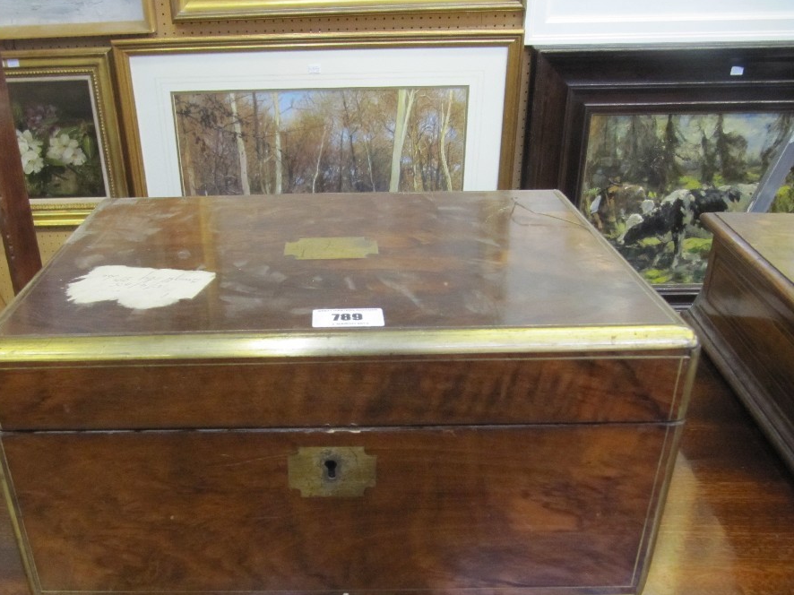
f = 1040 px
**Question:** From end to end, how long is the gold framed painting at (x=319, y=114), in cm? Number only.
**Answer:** 49

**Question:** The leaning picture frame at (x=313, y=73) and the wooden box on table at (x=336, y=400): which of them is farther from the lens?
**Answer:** leaning picture frame

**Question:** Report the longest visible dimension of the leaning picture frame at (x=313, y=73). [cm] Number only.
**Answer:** 49

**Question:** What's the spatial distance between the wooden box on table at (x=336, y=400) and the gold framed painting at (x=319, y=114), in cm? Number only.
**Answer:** 75

